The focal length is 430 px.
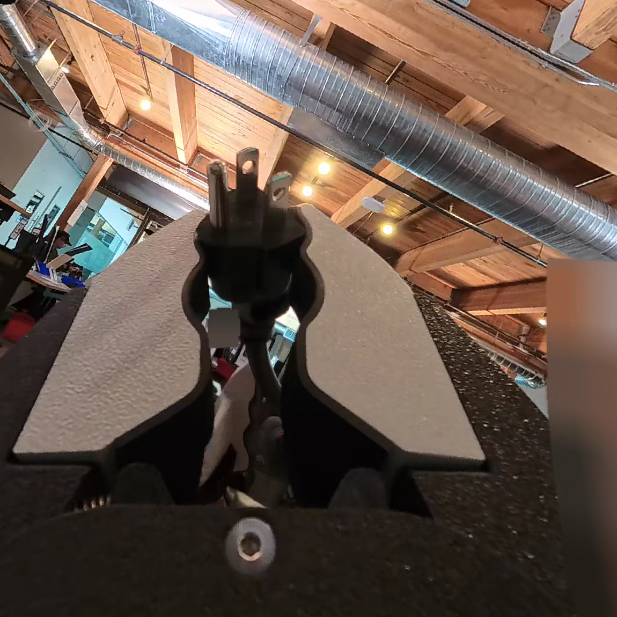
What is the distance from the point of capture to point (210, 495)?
0.864ft

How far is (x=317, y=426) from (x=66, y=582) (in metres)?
0.039

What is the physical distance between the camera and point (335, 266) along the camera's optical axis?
0.338 feet

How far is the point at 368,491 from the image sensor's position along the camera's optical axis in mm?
64

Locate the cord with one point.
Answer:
(256, 353)

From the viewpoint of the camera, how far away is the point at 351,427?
0.071 metres

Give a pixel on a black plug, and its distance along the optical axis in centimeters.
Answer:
[251,258], 11.1 centimeters

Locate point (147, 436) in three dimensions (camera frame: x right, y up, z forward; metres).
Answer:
(-0.025, -0.019, 0.066)

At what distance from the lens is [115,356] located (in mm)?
76

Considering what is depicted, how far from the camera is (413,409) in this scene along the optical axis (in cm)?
7.6

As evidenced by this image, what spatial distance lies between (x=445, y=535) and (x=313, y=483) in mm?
59

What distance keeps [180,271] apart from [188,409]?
3.6 centimetres

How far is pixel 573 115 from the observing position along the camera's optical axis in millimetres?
2373

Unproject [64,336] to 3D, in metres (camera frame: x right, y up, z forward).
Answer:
(-0.047, -0.005, 0.078)

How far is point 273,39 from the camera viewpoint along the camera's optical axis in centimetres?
237.4
